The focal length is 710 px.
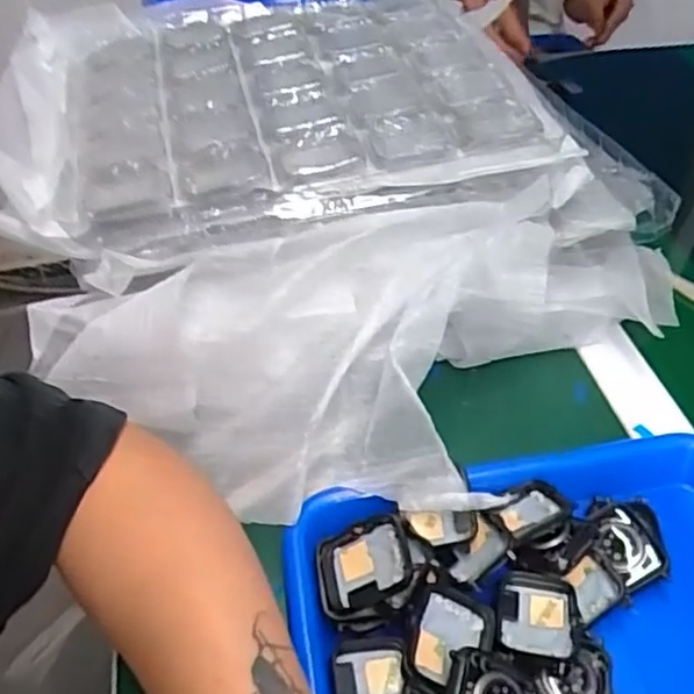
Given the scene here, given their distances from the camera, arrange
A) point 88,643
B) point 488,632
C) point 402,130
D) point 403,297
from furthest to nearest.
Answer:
point 88,643
point 402,130
point 403,297
point 488,632

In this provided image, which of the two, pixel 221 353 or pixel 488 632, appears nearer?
pixel 488 632

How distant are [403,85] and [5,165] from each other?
258mm

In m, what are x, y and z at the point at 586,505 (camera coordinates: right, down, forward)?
(0.132, 0.087, 0.388)

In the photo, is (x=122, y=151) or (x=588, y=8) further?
(x=588, y=8)

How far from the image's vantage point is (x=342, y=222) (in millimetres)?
407

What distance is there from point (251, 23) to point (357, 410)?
34.2 centimetres

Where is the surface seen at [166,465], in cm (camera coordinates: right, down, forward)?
(-8.4, 5.5, 33.8)

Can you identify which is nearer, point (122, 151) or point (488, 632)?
point (488, 632)

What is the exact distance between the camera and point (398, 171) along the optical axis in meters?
0.406

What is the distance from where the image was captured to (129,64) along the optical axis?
52.8 centimetres

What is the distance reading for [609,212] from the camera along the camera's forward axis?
45.0 cm

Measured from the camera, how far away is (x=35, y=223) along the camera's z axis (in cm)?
38.5

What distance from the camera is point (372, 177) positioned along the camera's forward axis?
402 millimetres

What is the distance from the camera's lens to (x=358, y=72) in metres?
0.494

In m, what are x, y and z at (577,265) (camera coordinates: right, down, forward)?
(0.146, -0.052, 0.444)

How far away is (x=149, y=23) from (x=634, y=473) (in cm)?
48.7

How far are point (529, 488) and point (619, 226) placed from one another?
7.27 inches

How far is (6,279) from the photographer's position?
1559mm

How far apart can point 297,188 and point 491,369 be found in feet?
0.566

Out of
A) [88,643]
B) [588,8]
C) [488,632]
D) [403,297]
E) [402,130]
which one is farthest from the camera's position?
[588,8]

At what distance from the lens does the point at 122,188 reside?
405mm

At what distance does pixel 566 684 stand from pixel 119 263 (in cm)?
30.8
